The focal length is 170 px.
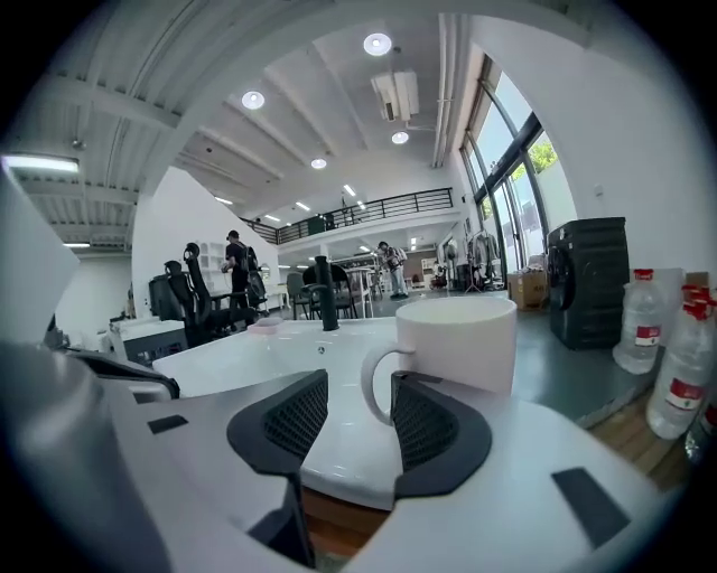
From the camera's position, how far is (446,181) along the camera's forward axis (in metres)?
5.025

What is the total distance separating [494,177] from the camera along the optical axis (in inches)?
105.12

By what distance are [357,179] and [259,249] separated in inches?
165.11

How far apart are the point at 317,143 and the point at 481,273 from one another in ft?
21.343

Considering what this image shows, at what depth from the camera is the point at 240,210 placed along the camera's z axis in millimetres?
6524

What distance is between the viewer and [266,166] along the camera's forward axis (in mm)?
5018

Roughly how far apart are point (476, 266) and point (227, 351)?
4.615 m

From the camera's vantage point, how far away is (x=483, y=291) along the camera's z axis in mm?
3501

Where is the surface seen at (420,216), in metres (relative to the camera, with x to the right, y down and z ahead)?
(1.999, -2.348, 5.194)

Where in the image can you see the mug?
(462, 338)

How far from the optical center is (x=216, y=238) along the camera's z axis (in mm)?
2956

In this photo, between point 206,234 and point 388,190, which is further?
point 388,190

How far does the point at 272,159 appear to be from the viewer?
4.930m

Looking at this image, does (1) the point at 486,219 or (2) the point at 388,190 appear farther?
(2) the point at 388,190

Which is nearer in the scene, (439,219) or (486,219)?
(486,219)

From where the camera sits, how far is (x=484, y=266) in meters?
3.516

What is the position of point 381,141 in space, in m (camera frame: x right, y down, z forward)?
(0.717, -4.950, 4.669)

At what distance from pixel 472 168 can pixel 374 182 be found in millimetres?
3256
